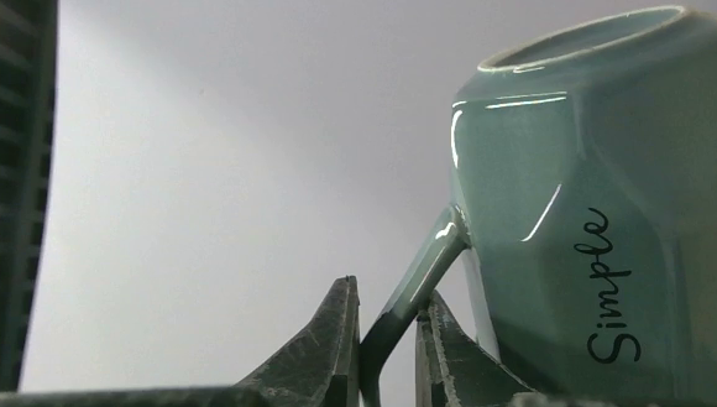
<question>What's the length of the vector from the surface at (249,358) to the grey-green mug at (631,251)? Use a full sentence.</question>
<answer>The estimated distance from the grey-green mug at (631,251) to the surface at (249,358) is 684 millimetres.</answer>
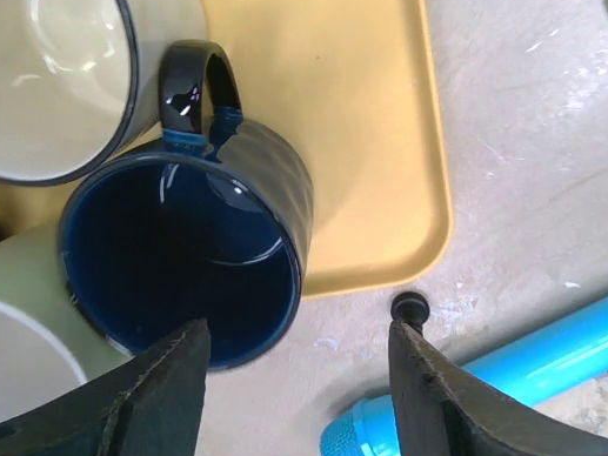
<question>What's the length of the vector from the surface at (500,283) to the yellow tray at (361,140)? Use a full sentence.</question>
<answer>The estimated distance from the yellow tray at (361,140) to the surface at (500,283) is 107 millimetres.</answer>
